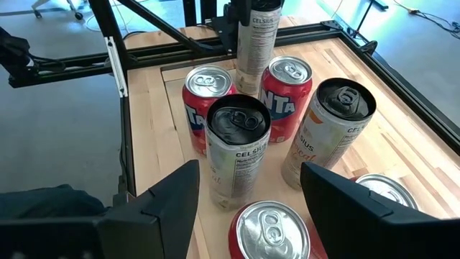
<question>Is the red can to the gripper's left or to its right?</question>
<answer>right</answer>
<question>how far in front of the tool tip is the red can, along the approach
Give it in millimetres. Roughly is fine. Say it as you would aloud.</question>
<answer>forty millimetres</answer>
<question>Work out whether, in its camera frame, the gripper shifts up or down to point straight at the red can.</question>
<answer>down</answer>
